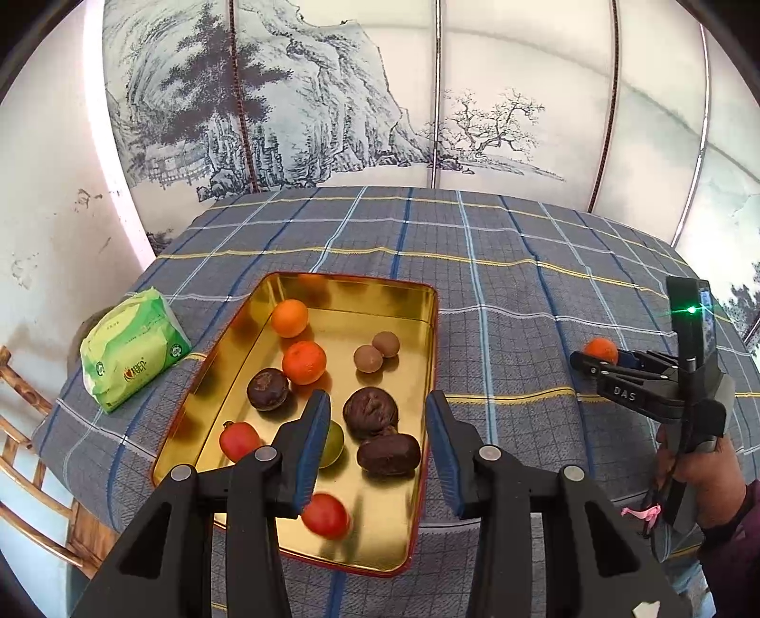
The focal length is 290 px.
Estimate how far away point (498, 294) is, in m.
0.334
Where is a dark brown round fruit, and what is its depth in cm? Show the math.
Position in the image: (370, 410)
Opposite edges: (346, 423), (393, 399)
Span in pixels = sqrt((393 - 346)**2 + (423 - 399)**2) = 53 px
Physical span ~ 3.9 cm
Depth = focal length * physical span / span in pixels = 290 * 3.9 / 53 = 21.3 cm
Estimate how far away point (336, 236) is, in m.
0.441
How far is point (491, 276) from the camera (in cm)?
36.2
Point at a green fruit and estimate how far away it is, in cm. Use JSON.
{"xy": [336, 439], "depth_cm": 19.3}
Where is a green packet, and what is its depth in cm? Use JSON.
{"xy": [138, 340], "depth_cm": 22.4}
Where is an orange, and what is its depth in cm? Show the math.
Position in the image: (304, 361)
Opposite edges: (289, 377), (320, 346)
Span in pixels = sqrt((320 - 289)**2 + (377 - 346)**2) = 44 px
Physical span ~ 3.7 cm
Depth = focal length * physical span / span in pixels = 290 * 3.7 / 44 = 24.4 cm
